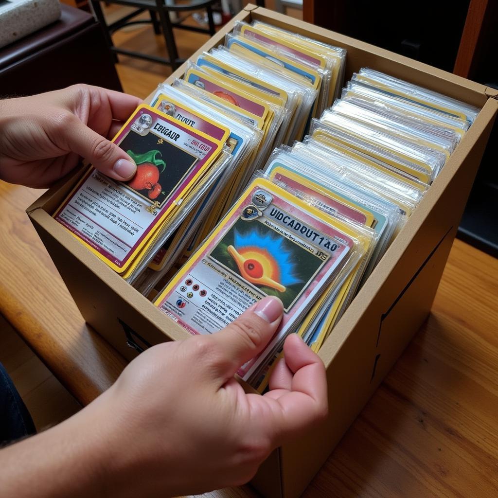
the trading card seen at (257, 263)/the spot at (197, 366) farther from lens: The trading card seen at (257, 263).
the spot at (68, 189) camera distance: 340 mm.
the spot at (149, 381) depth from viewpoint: 251 mm.
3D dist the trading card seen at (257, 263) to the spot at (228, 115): 81 mm.
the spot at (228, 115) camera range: 342 mm.
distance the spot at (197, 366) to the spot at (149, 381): 17 mm.
